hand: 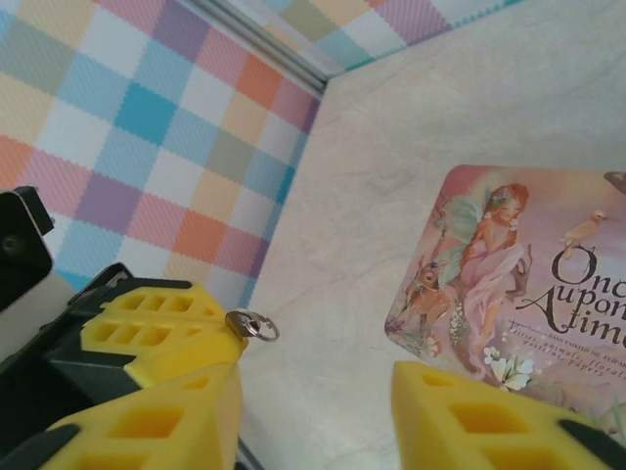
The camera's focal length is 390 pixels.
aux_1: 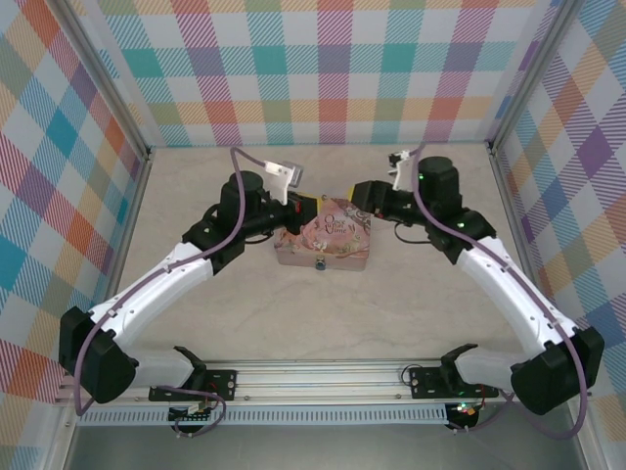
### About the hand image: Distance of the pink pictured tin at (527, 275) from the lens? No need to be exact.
~281 millimetres.

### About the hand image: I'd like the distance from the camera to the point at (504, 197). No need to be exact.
~316 millimetres.

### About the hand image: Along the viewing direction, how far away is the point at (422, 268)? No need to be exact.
~354 millimetres.

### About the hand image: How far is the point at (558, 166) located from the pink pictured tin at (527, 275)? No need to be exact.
~160 millimetres.

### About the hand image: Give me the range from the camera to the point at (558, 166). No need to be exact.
~375 millimetres.

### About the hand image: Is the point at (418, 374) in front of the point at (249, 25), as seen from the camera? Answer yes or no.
Yes.

